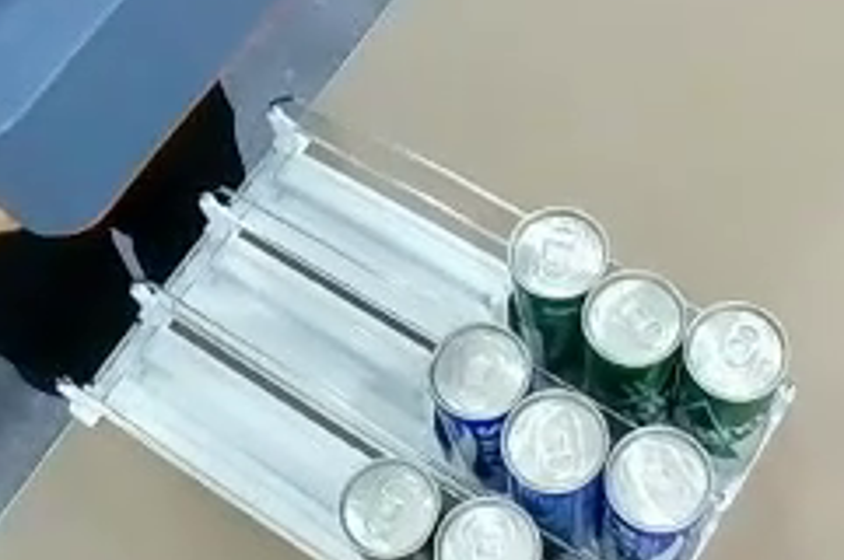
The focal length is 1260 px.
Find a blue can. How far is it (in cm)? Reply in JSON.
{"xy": [555, 432], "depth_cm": 59.1}
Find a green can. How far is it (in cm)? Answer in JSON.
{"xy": [733, 344], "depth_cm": 58.7}
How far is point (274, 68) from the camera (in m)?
2.034
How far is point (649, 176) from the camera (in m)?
0.784
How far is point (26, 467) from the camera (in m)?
1.819
